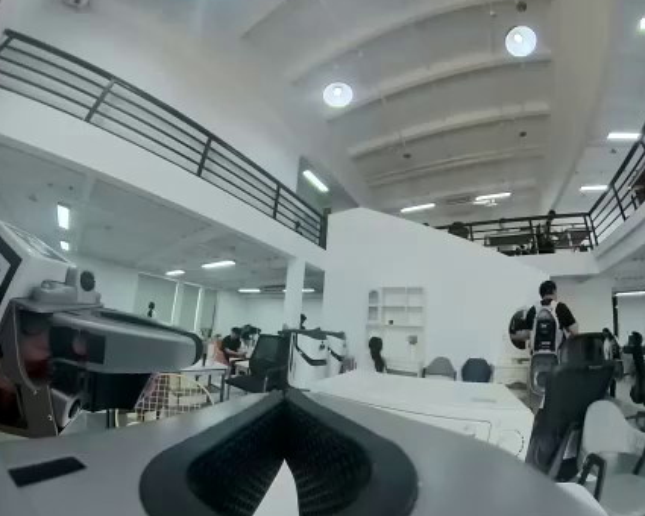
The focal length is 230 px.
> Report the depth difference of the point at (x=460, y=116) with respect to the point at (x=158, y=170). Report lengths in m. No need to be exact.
2.0 m
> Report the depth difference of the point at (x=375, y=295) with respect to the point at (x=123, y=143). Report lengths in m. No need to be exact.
1.9 m
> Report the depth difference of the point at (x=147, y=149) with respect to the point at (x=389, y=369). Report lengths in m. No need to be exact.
-1.2 m
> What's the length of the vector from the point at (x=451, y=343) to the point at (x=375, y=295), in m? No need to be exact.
1.4 m
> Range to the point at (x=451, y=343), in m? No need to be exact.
3.2 m
